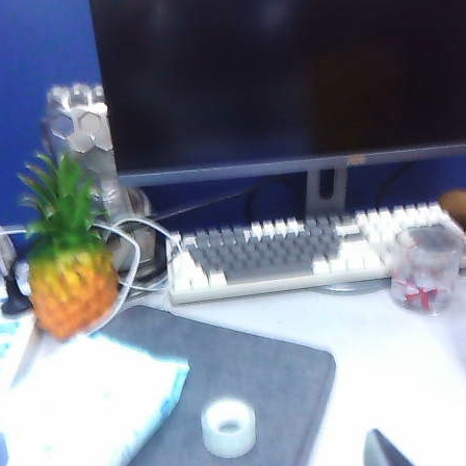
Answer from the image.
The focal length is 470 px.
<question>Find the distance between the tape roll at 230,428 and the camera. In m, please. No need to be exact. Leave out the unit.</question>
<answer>0.40</answer>
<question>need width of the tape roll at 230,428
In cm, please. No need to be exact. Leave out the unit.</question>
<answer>4</answer>
